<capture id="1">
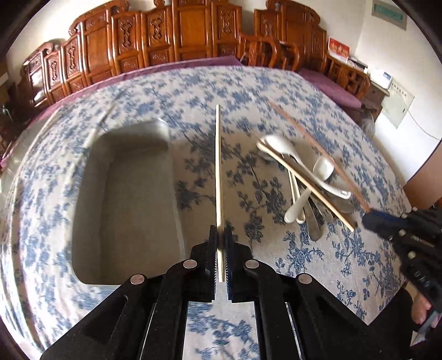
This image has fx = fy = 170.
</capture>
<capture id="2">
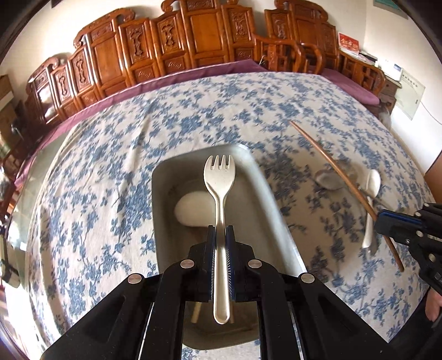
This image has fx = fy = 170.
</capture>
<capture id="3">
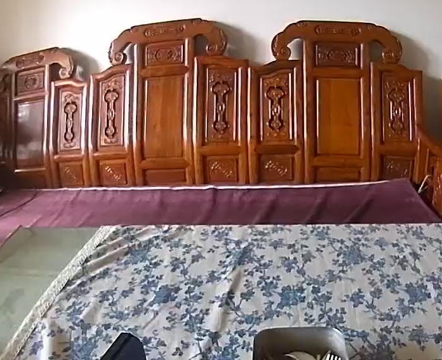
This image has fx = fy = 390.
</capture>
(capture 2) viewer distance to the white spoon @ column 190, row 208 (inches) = 7.8
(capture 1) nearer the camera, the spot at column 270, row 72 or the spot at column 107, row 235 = spot at column 107, row 235
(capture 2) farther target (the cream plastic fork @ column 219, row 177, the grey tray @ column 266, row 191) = grey tray
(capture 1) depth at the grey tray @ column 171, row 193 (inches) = 8.4
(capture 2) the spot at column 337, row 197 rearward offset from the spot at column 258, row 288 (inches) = 5.7
